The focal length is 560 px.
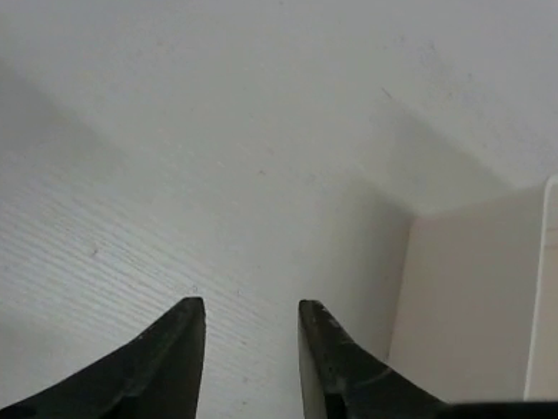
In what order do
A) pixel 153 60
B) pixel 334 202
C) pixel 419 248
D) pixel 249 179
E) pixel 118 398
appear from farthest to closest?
pixel 419 248 → pixel 334 202 → pixel 249 179 → pixel 153 60 → pixel 118 398

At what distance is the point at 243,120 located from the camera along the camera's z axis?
0.278 metres

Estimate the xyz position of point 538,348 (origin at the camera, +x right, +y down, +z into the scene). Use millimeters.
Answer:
(156, 84, 330)

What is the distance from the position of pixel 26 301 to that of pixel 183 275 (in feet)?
0.218

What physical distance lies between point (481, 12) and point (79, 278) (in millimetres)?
361

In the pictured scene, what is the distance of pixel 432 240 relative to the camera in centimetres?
32.4

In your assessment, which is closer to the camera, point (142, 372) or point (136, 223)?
point (142, 372)

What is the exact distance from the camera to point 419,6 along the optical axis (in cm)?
38.3

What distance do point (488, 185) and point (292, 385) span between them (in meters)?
0.225

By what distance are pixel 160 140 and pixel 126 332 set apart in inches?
3.30

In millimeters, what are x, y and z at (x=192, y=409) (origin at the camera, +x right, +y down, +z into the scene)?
(-20, 46, 126)

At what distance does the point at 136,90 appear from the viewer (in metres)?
0.244

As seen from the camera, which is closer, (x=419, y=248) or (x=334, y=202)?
(x=334, y=202)

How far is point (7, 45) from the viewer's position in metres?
0.213

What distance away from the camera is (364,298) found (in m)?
0.314

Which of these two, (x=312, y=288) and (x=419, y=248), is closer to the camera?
(x=312, y=288)

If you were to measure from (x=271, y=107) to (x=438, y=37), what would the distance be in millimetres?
166

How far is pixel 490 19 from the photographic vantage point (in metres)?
0.439

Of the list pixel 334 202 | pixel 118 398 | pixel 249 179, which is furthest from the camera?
pixel 334 202

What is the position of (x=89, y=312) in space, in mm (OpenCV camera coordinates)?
(-75, 41, 218)

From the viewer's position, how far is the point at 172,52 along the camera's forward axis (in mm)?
257

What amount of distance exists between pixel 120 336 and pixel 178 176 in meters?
0.074

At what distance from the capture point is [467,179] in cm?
39.3
